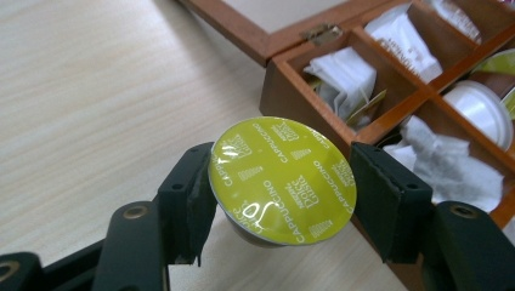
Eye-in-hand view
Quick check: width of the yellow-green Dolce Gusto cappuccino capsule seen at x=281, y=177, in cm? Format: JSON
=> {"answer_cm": 4.9}
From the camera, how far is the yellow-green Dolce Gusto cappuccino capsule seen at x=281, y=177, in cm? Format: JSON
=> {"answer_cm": 8.9}
